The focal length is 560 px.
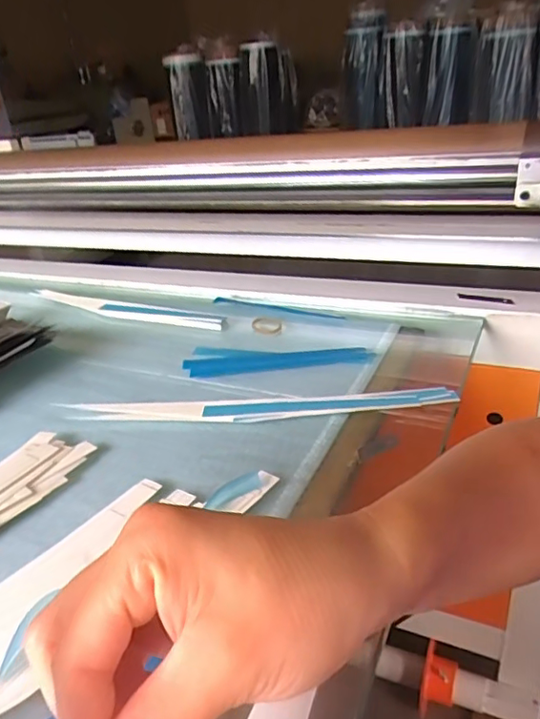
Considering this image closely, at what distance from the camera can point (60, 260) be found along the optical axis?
111.6 centimetres

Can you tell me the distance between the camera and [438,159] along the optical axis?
2.303 ft

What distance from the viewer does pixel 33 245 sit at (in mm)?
1134

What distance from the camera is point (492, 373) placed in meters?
0.76

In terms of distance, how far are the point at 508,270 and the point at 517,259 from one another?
0.03m

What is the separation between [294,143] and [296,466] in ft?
1.80

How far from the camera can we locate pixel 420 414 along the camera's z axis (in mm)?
535

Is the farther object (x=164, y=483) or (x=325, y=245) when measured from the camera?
(x=325, y=245)

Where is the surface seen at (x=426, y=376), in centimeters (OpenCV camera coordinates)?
(22.3, 2.4, 79.0)

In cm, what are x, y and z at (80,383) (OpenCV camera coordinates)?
(-22.2, 2.9, 65.4)

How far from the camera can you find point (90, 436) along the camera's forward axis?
0.55m

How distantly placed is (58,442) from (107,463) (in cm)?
5.7

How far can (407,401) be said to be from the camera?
21.66 inches

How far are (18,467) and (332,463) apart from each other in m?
0.28

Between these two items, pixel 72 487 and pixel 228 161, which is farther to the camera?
pixel 228 161

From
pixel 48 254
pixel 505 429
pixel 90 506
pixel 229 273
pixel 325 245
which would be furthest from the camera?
pixel 48 254

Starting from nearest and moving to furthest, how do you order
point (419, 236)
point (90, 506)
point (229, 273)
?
point (90, 506), point (419, 236), point (229, 273)

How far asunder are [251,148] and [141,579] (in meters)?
0.78

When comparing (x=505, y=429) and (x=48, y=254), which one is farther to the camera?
(x=48, y=254)

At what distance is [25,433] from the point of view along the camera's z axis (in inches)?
22.63

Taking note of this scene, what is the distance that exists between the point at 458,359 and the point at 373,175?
10.80 inches

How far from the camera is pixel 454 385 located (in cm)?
78.4

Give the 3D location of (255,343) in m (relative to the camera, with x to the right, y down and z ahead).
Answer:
(-0.020, -0.022, 0.772)
